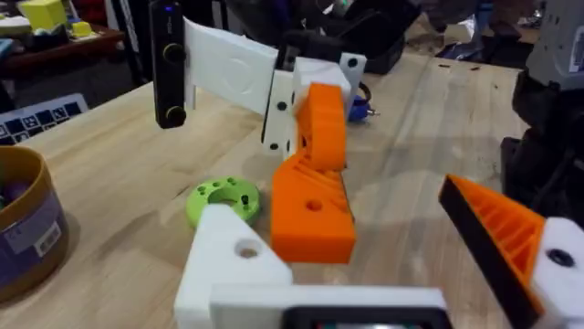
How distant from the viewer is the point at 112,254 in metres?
0.358

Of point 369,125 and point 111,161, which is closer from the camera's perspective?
point 111,161

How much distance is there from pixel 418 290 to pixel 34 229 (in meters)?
0.335

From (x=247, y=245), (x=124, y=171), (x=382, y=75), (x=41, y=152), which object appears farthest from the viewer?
(x=382, y=75)

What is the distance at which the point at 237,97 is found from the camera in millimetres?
299

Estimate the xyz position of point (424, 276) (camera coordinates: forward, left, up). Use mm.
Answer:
(337, -137, -110)

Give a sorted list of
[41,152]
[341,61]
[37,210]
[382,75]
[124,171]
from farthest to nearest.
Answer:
1. [382,75]
2. [41,152]
3. [124,171]
4. [37,210]
5. [341,61]

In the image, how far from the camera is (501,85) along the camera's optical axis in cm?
72.4

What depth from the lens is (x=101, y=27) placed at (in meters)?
1.567

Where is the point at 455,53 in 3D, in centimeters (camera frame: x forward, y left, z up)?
(143.1, -71.6, 49.2)

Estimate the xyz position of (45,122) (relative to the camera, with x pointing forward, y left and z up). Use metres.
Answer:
(1.369, 1.007, 0.189)

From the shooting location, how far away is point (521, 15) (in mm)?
1621

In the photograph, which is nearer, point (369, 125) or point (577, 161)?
point (577, 161)

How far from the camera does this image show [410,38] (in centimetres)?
144.5

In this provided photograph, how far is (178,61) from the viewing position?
0.300m

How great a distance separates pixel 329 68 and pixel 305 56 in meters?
0.036

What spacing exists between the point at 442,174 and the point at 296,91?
1.099ft

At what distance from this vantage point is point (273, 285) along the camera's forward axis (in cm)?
10.8

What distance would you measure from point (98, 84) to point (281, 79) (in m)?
3.437

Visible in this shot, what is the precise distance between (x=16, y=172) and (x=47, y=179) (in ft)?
0.232

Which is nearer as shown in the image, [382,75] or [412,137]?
[412,137]

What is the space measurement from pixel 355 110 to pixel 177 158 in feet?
0.992

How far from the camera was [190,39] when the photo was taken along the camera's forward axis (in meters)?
0.296
